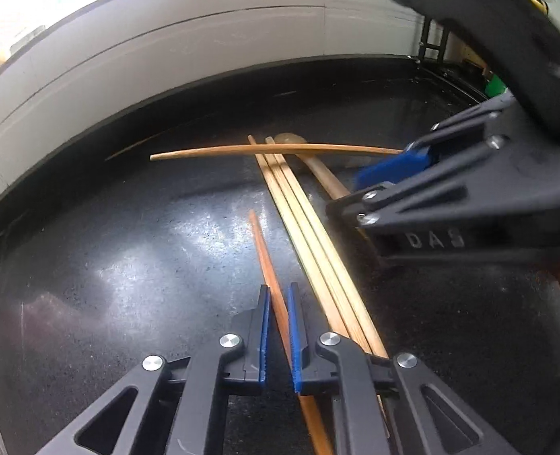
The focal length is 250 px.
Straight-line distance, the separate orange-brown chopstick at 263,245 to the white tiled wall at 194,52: 0.21 metres.
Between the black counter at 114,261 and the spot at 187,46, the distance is 0.22 metres.
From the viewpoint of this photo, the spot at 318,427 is 0.08 metres away.
